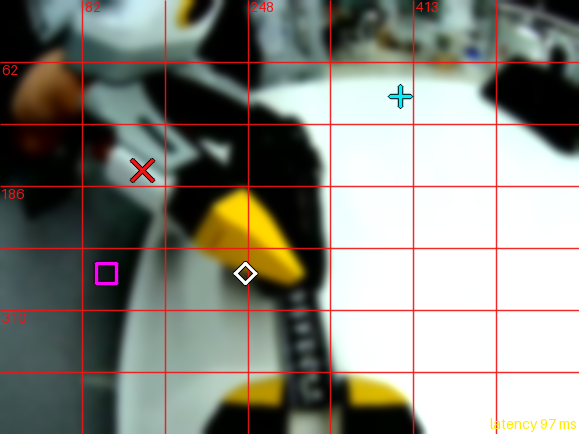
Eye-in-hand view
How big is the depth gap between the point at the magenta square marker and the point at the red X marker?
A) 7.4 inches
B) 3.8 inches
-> B
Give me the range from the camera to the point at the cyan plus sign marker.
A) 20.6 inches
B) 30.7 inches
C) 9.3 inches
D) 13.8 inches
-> D
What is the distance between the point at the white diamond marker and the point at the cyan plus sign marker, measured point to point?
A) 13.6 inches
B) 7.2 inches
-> A
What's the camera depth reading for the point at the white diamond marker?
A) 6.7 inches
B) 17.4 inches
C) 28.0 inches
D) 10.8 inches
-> A
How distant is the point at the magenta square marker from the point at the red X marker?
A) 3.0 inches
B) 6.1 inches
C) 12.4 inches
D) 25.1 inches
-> B
